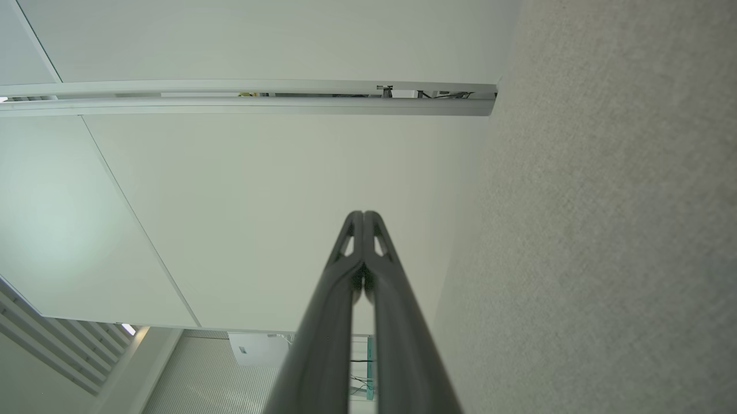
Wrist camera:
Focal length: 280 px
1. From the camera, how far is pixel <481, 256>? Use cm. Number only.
36.1
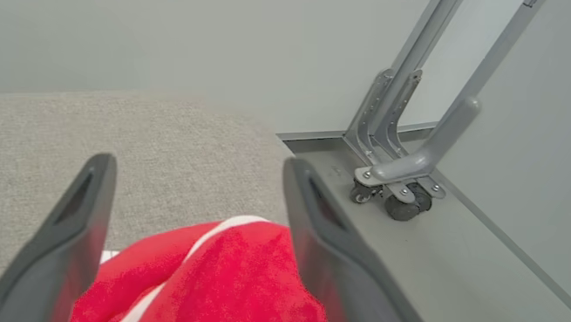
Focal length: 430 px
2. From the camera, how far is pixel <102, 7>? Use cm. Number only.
52.8
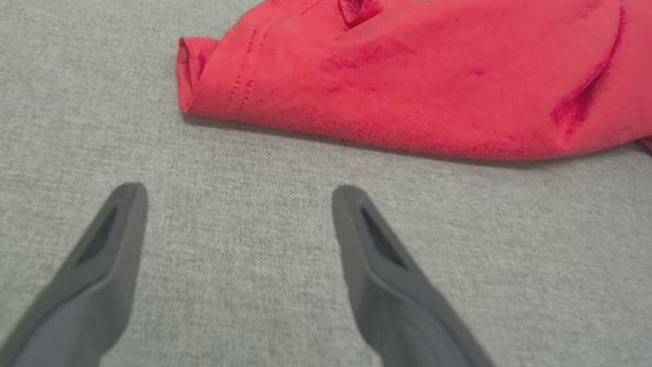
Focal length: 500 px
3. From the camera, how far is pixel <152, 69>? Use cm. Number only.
19.4
